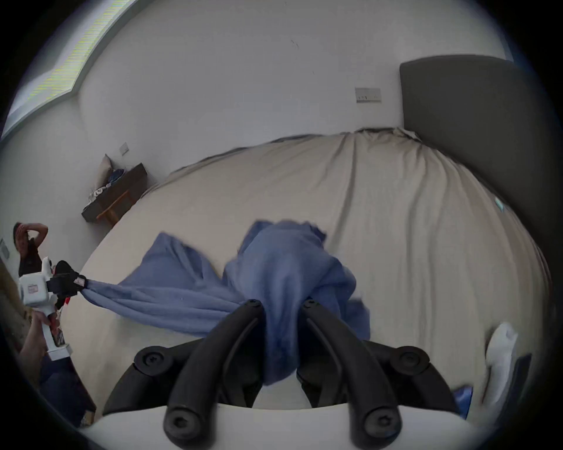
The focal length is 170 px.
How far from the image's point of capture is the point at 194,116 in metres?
0.95

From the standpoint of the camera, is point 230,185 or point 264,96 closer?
point 230,185

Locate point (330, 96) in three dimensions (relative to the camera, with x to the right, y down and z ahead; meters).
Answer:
(0.307, -0.808, 0.815)

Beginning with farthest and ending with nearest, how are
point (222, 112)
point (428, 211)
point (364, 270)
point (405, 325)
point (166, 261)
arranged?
point (222, 112), point (166, 261), point (428, 211), point (364, 270), point (405, 325)

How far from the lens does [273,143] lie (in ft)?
3.36

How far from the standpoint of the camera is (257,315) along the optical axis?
82 millimetres

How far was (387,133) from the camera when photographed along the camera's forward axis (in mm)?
803

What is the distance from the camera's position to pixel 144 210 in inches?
28.58

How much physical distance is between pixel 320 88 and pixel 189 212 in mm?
1015

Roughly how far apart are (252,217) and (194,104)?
1.12 meters

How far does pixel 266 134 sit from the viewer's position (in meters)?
1.04

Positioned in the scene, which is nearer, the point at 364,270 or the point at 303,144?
the point at 364,270

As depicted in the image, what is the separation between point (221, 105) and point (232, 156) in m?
0.39

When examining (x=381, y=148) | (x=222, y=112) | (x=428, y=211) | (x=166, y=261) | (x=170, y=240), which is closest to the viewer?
(x=428, y=211)

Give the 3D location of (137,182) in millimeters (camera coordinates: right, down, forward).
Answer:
(-1423, -424, 1212)

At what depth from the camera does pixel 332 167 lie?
1.791 feet

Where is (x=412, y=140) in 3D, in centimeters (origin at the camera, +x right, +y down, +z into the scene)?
(73.4, -47.5, 66.4)

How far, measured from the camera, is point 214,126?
101.1 cm

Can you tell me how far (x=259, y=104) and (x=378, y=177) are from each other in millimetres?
906

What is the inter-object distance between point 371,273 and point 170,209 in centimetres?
73.9

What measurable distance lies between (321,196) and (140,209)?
3.300ft

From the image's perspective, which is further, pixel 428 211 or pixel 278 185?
pixel 278 185

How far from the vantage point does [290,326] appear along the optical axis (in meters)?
0.09
